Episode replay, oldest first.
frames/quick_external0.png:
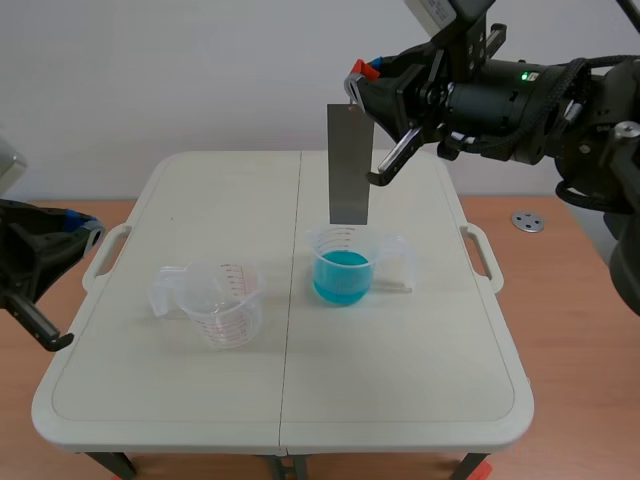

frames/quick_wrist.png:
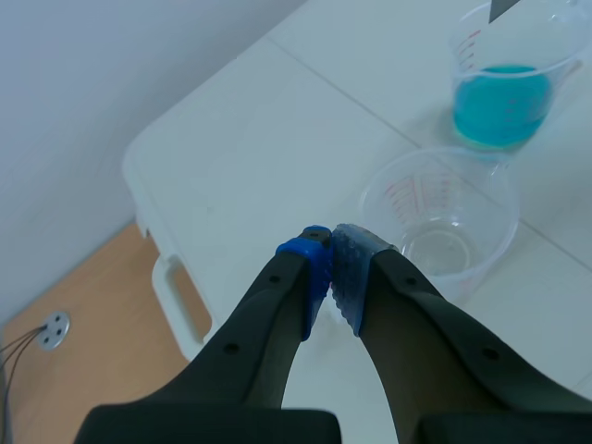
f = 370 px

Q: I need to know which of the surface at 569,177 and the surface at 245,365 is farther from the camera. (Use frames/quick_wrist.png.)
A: The surface at 569,177.
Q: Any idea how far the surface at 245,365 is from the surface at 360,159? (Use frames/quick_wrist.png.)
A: 31.8 cm.
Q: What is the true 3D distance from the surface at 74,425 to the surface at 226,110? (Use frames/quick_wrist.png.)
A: 54.8 cm.
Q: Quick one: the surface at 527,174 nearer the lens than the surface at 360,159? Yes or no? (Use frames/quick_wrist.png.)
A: Yes.
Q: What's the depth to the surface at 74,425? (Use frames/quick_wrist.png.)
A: 57.5 cm.
